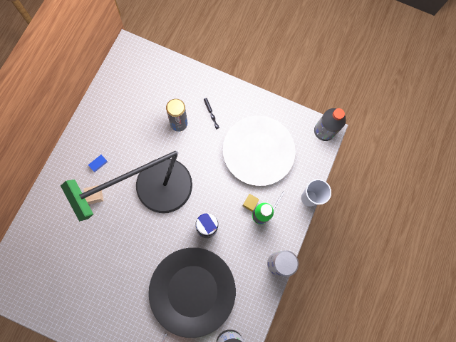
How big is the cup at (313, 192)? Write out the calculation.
Physical size ≈ 8.0 cm
Edge pixels: (301, 195), (330, 189)
Apparent size = √((330 - 301)² + (195 - 189)²) = 30 px
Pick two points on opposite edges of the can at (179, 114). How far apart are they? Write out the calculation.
Physical size ≈ 5.1 cm
Edge pixels: (168, 116), (186, 113)
Apparent size = √((186 - 168)² + (116 - 113)²) = 18 px
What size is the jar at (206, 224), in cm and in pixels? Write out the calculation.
Physical size ≈ 6.3 cm
Edge pixels: (206, 213), (206, 237)
Apparent size = 237 - 213 = 24 px
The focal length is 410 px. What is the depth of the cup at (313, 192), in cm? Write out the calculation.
Distance = focal length · physical size / apparent size = 410 · 8.0 / 30 = 109.3 cm
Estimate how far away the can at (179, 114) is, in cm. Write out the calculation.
Distance = focal length · physical size / apparent size = 410 · 5.1 / 18 = 116.2 cm
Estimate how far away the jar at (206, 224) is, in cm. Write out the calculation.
Distance = focal length · physical size / apparent size = 410 · 6.3 / 24 = 107.6 cm
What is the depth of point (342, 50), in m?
2.120
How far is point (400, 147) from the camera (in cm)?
201.3
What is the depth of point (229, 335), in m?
1.020
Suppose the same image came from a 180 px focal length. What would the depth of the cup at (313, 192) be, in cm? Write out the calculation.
Distance = focal length · physical size / apparent size = 180 · 8.0 / 30 = 48.0 cm
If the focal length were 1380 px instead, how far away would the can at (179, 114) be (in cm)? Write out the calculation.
Distance = focal length · physical size / apparent size = 1380 · 5.1 / 18 = 391.0 cm
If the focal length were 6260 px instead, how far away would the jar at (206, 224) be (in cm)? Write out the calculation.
Distance = focal length · physical size / apparent size = 6260 · 6.3 / 24 = 1643.2 cm
